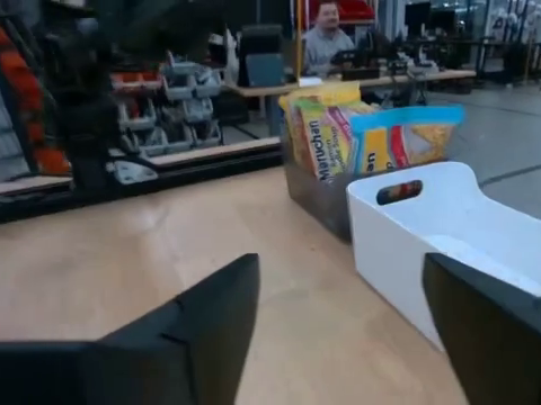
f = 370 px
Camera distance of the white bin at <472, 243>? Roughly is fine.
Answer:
14 in
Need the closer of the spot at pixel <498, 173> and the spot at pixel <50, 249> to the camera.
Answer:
the spot at pixel <50, 249>
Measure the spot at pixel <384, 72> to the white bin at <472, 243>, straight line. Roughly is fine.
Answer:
96 in
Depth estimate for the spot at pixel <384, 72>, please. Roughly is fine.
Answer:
99 in
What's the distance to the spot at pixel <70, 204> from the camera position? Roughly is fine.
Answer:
21 in
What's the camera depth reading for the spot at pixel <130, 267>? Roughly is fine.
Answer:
15 in
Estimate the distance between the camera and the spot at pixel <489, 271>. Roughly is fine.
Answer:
12 in
